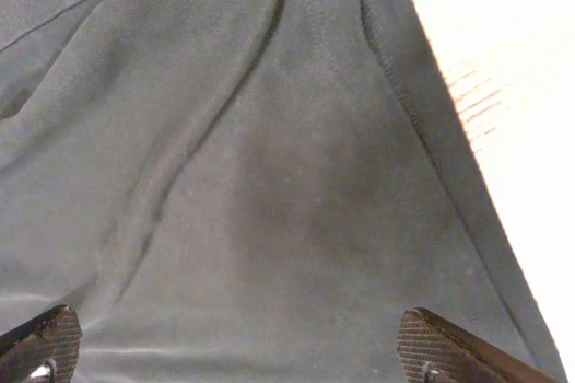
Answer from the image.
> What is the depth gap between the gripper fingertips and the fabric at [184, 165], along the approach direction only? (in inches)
About 4.4 inches
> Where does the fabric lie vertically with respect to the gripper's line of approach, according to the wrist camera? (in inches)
Up: 0.2 inches
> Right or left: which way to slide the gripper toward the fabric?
Left
